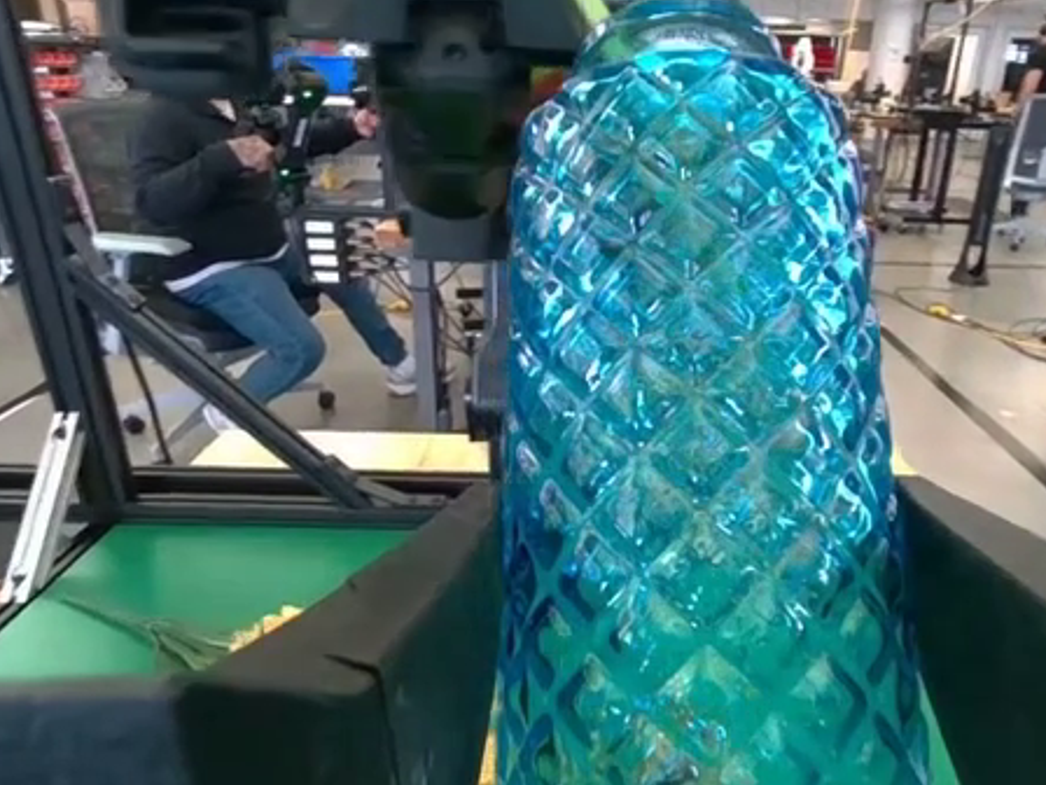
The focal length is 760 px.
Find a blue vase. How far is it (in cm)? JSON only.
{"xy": [708, 678], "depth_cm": 8.5}
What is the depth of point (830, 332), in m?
0.093
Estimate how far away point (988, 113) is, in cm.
483.7
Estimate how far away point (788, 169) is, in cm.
9.5
